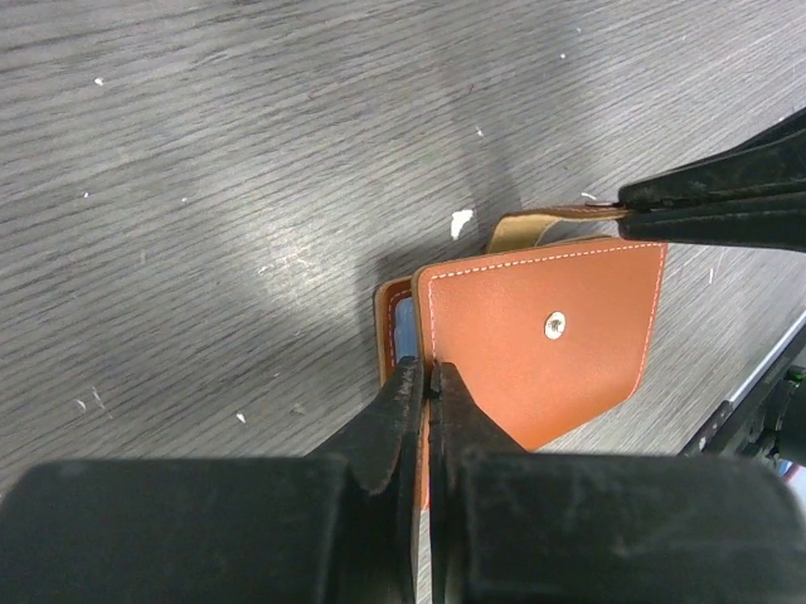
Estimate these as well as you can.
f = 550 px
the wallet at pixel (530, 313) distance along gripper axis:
21 mm
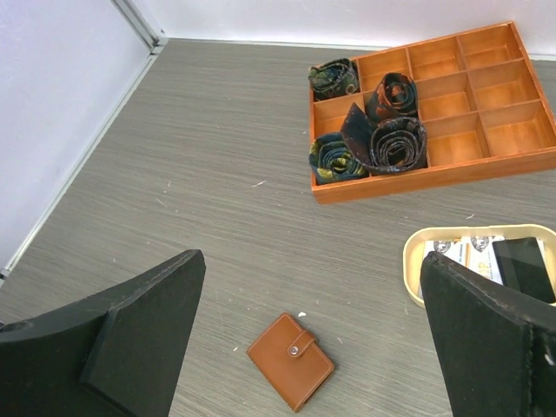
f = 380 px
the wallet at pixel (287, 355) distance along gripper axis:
87 mm
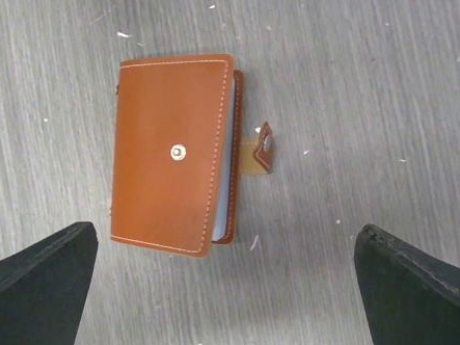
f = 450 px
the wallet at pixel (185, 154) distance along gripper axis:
76 mm
